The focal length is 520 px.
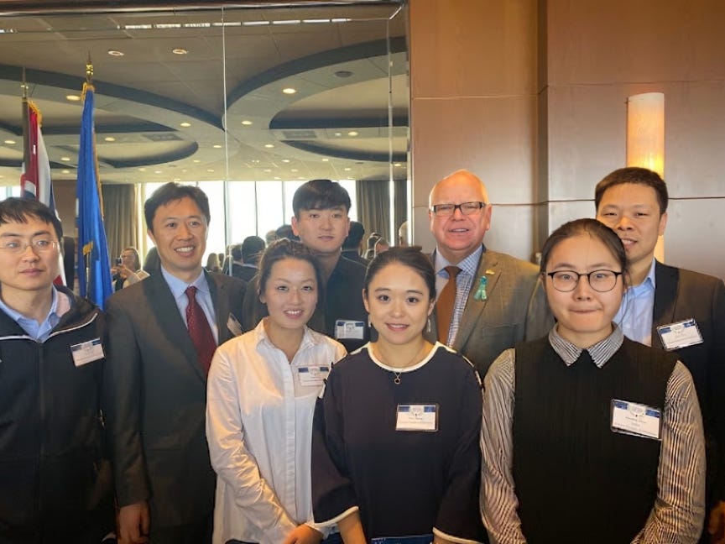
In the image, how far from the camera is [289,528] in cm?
178

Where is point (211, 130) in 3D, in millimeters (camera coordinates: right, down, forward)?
(-1318, -1238, 4567)

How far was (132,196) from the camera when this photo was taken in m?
3.73

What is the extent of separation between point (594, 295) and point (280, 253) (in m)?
1.14

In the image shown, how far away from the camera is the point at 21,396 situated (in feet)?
5.99

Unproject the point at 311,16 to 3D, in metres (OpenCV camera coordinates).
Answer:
(-0.34, -1.69, 3.45)

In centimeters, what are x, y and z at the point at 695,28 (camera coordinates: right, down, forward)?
(195, -143, 306)

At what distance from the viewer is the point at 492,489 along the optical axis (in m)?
1.52

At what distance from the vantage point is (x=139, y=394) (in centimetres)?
206

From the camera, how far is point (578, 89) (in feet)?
10.1

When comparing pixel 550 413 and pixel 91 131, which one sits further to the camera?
pixel 91 131

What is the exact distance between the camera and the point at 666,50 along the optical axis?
3.06 metres

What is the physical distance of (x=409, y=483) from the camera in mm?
1594

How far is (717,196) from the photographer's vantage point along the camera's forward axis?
307cm

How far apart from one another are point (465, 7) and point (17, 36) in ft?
11.6

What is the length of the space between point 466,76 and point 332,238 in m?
1.52

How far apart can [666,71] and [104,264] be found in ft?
11.8

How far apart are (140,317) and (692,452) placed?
1.91 m

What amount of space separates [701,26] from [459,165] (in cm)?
160

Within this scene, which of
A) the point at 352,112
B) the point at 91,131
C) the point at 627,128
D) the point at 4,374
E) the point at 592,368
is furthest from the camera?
the point at 352,112

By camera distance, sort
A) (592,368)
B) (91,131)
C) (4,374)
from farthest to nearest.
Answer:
(91,131) > (4,374) > (592,368)

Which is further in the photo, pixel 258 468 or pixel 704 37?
pixel 704 37

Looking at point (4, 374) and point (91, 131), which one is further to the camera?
point (91, 131)
